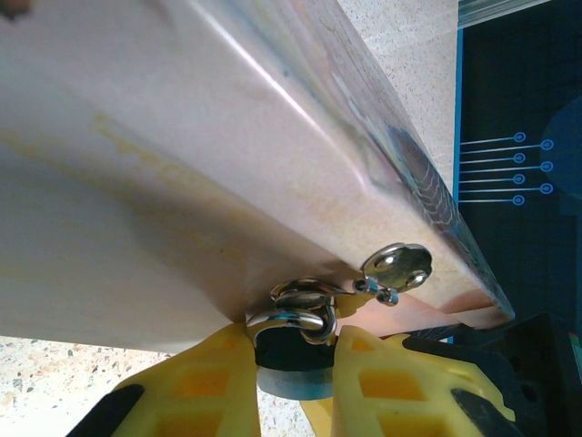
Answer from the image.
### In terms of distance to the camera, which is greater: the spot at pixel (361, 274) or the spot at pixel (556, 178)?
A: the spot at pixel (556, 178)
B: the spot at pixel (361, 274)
A

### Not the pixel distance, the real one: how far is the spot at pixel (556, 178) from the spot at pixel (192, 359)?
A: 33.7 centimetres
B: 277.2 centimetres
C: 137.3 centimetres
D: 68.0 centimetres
D

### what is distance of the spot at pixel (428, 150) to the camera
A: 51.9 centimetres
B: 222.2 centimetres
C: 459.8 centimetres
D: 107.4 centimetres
A

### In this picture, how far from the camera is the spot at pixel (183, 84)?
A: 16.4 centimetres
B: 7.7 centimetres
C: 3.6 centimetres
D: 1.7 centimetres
C

